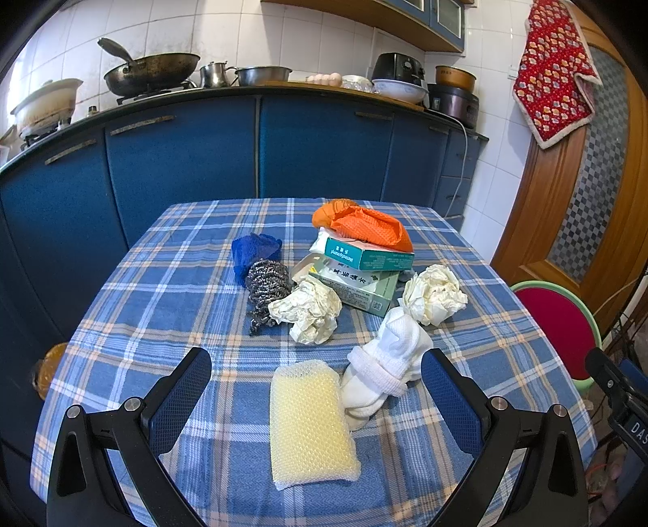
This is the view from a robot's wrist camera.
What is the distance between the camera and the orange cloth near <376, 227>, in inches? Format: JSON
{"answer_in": 9.5}
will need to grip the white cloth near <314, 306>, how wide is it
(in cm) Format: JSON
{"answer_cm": 4.5}
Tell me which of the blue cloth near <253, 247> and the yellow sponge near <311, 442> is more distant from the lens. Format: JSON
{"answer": "blue cloth"}
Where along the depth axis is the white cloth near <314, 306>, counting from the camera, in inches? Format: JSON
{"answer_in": 7.6}
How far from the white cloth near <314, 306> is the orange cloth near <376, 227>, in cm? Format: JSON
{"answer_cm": 10.7}
